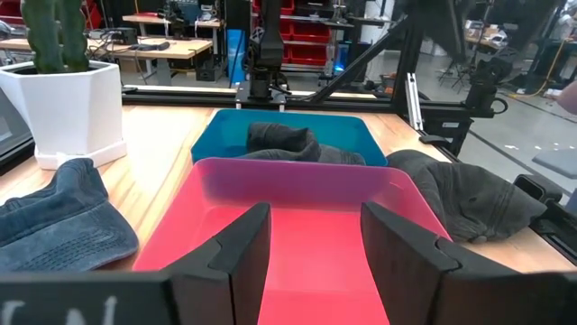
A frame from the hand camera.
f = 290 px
### Spin the picture a full turn in its own plane. Which side of the grey hat at 483,208 is the denim hat at 67,233 on then, left or right?
left

### Slicing the image top to bottom at a point between the denim hat at 67,233 and the grey hat at 483,208, would the grey hat at 483,208 be in the right or left half?
right

